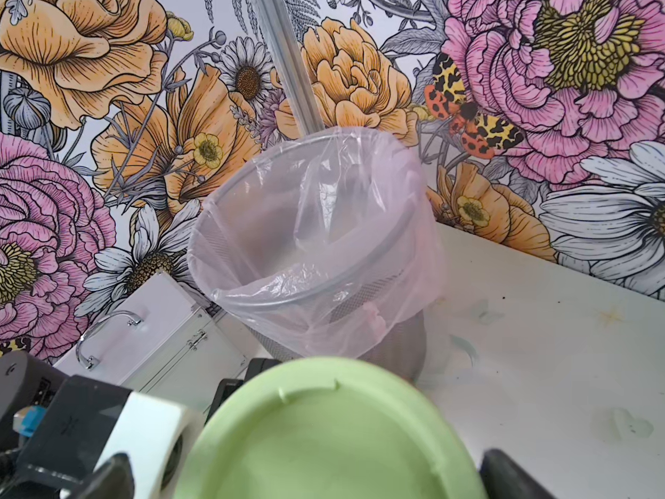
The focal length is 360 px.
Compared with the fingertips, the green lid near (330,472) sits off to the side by 0.6 centimetres to the right.
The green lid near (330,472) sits 10.0 centimetres from the camera.
